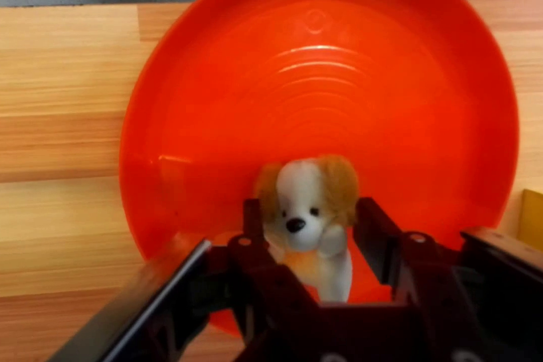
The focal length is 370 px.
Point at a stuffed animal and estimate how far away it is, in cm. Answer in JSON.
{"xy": [302, 200], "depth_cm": 16.5}
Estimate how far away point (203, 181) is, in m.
0.183
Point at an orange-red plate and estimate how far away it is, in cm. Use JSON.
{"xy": [321, 121], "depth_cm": 18.2}
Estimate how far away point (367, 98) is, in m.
0.180
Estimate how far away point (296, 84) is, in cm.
17.6
